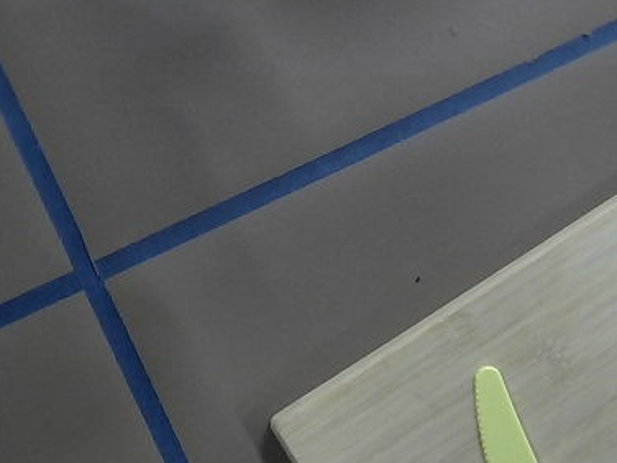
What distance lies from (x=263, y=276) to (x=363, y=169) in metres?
0.069

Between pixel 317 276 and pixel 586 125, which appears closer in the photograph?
pixel 317 276

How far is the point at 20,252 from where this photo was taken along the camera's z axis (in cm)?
33.1

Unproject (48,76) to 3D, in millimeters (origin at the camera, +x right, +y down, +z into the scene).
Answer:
(-119, -71, 342)

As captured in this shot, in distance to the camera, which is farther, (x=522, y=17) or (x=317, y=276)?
(x=522, y=17)

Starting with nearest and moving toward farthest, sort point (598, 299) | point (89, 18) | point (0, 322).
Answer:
point (0, 322) → point (89, 18) → point (598, 299)

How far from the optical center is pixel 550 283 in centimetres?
36.8

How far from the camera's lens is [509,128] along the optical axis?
1.248 ft

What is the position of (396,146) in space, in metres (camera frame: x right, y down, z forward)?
(0.041, -0.040, 0.369)

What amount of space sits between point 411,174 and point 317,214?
0.049 meters

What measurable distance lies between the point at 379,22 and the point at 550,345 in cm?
17.1

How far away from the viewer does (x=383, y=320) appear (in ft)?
1.176

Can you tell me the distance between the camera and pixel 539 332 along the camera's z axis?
36.4 cm

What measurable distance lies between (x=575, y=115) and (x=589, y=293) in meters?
0.086

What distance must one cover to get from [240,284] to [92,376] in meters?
0.078

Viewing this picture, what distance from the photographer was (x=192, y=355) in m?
0.340

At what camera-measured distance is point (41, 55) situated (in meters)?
0.342

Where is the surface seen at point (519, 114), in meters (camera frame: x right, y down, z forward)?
(0.101, -0.056, 0.382)

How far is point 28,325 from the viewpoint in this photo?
32.8 cm

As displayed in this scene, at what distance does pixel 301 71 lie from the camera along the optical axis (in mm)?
365

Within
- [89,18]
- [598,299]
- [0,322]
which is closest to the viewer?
[0,322]

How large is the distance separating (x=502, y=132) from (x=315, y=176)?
0.094m

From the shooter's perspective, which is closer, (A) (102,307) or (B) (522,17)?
(A) (102,307)
